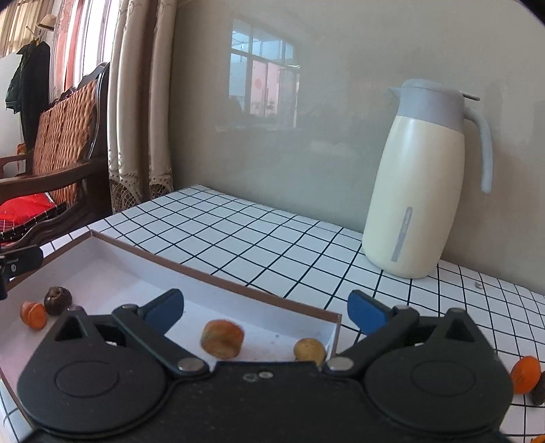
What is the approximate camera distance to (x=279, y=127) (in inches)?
19.25

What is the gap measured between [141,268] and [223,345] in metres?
0.150

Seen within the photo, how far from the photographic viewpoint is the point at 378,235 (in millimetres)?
342

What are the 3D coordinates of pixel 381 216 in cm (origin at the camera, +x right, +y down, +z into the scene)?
(16.0, -2.4, 33.4)

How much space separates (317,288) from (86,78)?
122.2 cm

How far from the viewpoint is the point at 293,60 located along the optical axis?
16.43 inches

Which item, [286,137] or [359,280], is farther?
[286,137]

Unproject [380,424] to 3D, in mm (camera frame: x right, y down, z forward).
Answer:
(23, 38, 36)

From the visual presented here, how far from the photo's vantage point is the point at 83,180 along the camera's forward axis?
0.656m

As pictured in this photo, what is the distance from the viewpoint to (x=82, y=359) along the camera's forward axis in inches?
1.89

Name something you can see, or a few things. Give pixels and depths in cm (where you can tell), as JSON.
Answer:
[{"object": "dark fruit", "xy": [539, 392]}, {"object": "small yellow fruit", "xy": [309, 351], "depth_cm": 20.0}, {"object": "checked table", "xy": [273, 235], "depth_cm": 42.6}, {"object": "cream thermos jug", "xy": [422, 184], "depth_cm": 27.7}]

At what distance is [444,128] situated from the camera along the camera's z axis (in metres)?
0.244

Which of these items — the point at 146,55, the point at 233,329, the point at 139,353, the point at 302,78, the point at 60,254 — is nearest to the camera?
the point at 139,353

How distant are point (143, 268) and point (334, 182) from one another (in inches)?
14.33

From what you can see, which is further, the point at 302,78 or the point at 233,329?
the point at 302,78

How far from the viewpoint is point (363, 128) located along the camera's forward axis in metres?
0.403

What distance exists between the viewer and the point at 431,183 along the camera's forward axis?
0.271 meters

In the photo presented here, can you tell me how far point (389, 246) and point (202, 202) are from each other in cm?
38.3
